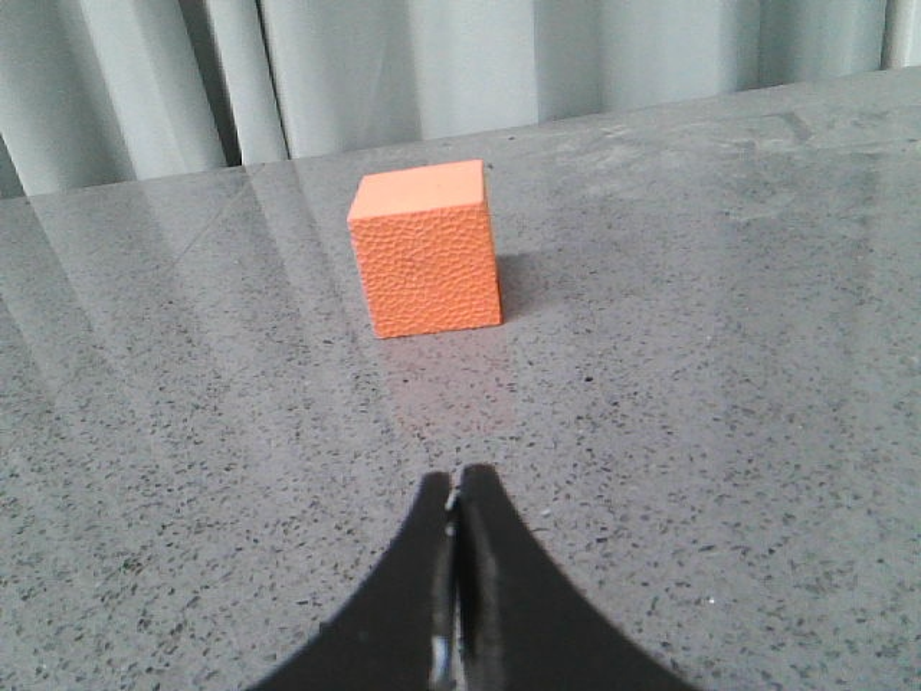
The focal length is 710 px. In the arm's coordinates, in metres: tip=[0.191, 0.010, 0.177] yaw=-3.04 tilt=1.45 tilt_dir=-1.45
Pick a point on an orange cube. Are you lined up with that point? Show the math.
Orange cube: pixel (425, 251)
Going straight down, the gripper lands: below the picture
Error right in the picture ~ -0.021 m
Error up in the picture ~ 0.197 m
Picture right, in the arm's axes = (cos(yaw), sin(yaw)) = (cos(-3.04), sin(-3.04)) = (-0.995, -0.101)
Picture up, in the arm's axes = (-sin(yaw), cos(yaw)) = (0.101, -0.995)
Move = error right * picture right + error up * picture up = -0.021 * (-0.995, -0.101) + 0.197 * (0.101, -0.995) = (0.041, -0.194) m
Target = tip + move = (0.191, 0.010) + (0.041, -0.194) = (0.232, -0.184) m
Distance to move = sqrt(0.041**2 + (-0.194)**2) = 0.198 m
Lined up (within 0.02 m)? 0.198 >= 0.02, so no
